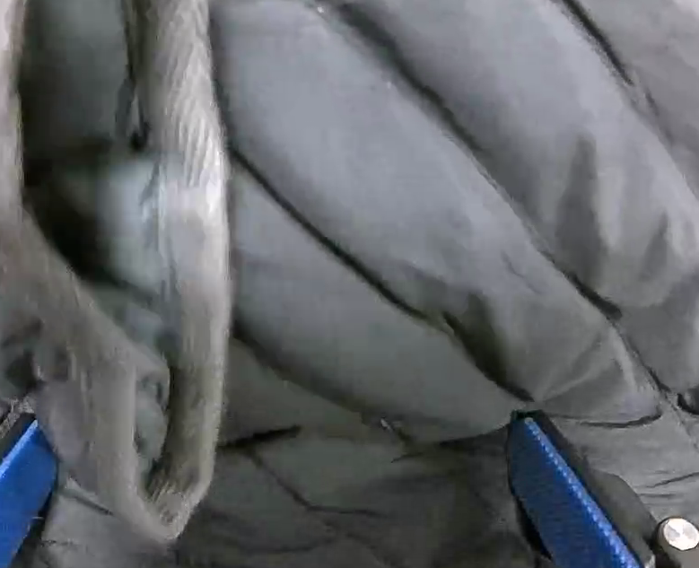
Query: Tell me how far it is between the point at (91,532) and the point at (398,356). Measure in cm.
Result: 7.7 cm
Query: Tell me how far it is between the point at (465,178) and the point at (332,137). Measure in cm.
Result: 2.4 cm
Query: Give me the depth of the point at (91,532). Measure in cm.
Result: 10.4 cm
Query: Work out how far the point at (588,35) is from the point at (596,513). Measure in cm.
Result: 8.3 cm
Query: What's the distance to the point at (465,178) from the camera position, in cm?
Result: 9.3 cm
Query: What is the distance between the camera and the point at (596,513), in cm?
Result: 8.3 cm
